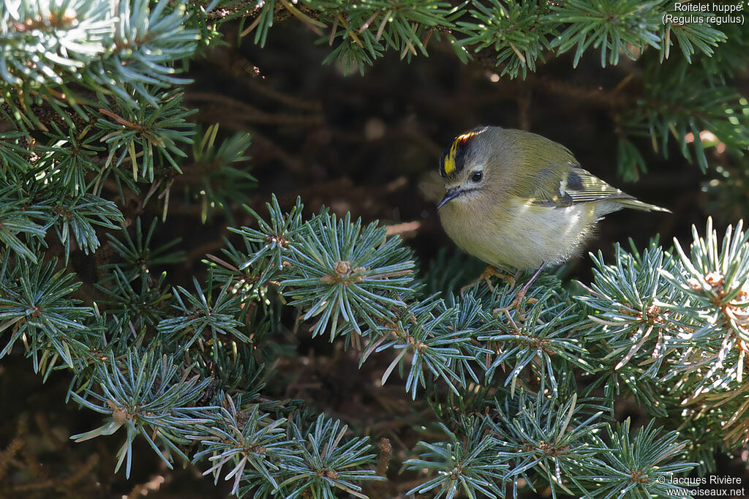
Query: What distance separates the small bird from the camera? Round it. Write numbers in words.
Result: Thirty-one centimetres
